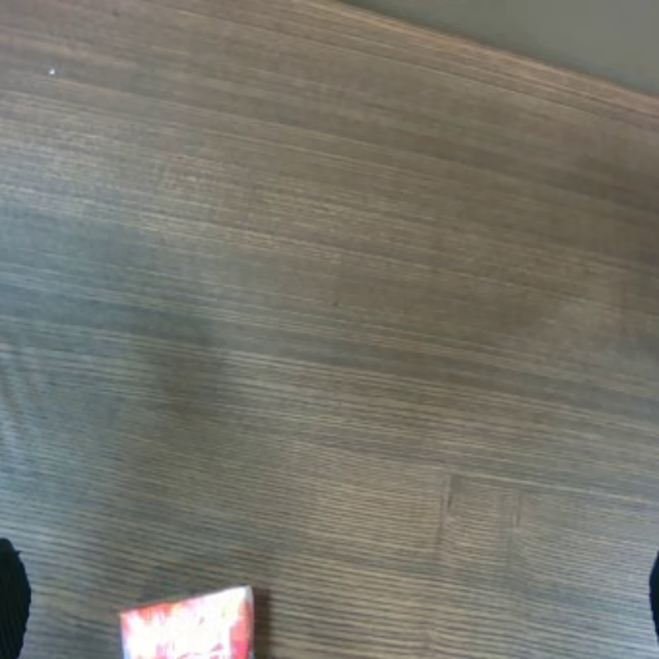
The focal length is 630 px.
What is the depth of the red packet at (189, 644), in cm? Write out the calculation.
True size ≈ 4.9 cm
Endpoints: (122, 647), (251, 642)
Size in the image = √((251 - 122)² + (647 - 642)²) = 129 px
Depth = focal length × true size / size in the image = 630 × 4.9 / 129 = 23.9 cm
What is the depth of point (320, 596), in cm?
28.4
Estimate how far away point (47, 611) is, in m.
0.263
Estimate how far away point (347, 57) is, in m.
0.390
